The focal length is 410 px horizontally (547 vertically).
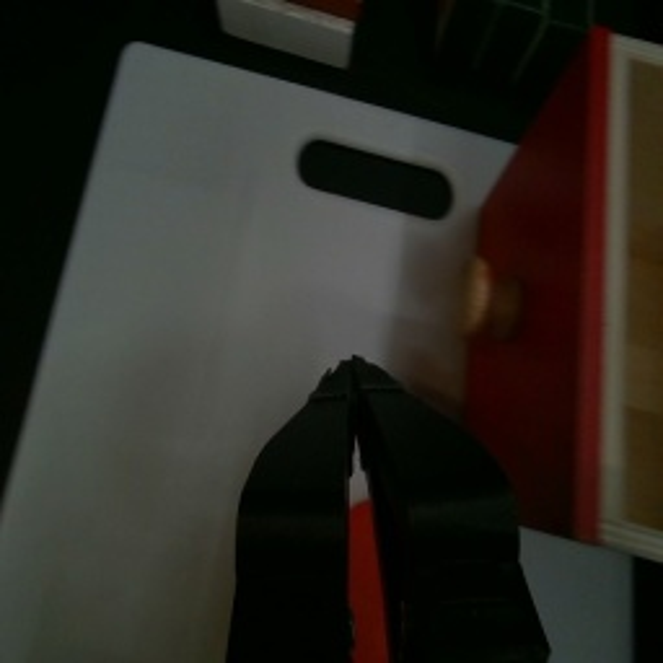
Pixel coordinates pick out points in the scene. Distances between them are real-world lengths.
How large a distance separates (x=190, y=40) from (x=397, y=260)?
0.540 ft

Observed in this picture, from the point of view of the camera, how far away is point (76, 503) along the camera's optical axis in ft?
0.621

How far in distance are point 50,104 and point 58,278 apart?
0.084 metres

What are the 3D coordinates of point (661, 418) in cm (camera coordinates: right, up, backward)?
(17.1, -3.3, -20.7)

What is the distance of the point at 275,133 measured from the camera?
23.5cm

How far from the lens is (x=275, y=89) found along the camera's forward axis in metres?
0.241

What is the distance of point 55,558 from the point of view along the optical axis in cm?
18.5

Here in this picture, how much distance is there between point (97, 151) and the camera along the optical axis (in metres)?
0.228

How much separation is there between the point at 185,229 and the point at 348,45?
0.125 m

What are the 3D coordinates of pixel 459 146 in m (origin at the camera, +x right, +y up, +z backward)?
(0.078, 0.083, -0.241)

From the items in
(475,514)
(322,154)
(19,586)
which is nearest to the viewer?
(475,514)

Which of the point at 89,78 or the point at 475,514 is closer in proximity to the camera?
the point at 475,514

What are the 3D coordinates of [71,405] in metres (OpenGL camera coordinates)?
(-0.128, -0.027, -0.199)

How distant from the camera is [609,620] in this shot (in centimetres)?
19.9

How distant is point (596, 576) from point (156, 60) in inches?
12.75

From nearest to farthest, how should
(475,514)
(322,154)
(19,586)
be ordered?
(475,514)
(19,586)
(322,154)

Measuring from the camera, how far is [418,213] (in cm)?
23.2

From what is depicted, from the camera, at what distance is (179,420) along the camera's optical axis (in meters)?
0.198

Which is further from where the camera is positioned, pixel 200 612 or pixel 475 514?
pixel 200 612

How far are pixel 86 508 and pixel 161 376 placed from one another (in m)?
0.056

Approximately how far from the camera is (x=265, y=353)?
0.682 ft

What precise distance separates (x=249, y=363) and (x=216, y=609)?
0.284 ft
